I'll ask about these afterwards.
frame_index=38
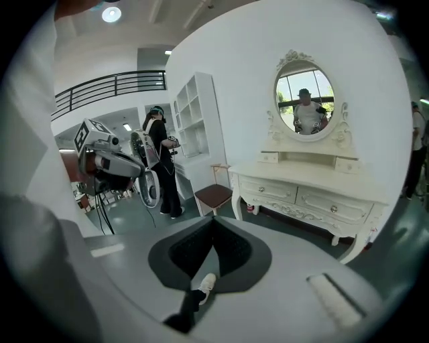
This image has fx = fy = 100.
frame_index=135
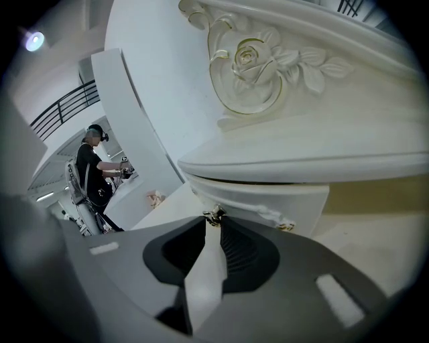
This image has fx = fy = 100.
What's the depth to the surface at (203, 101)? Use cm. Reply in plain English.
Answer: Somewhere near 27 cm.
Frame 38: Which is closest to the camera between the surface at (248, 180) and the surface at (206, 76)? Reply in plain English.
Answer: The surface at (248, 180) is nearer.
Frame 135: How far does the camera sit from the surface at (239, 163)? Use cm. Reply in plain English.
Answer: Looks like 7 cm.
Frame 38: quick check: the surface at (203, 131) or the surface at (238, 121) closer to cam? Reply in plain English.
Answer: the surface at (238, 121)
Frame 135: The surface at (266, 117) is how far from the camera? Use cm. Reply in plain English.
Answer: Approximately 15 cm.
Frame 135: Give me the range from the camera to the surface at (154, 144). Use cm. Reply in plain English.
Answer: I'd estimate 71 cm.
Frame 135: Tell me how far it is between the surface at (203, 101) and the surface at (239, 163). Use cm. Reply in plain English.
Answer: Close to 29 cm.
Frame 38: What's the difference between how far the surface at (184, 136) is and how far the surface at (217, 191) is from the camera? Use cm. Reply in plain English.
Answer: Depth difference is 64 cm.
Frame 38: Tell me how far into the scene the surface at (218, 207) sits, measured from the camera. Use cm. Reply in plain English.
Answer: Maybe 156 cm.
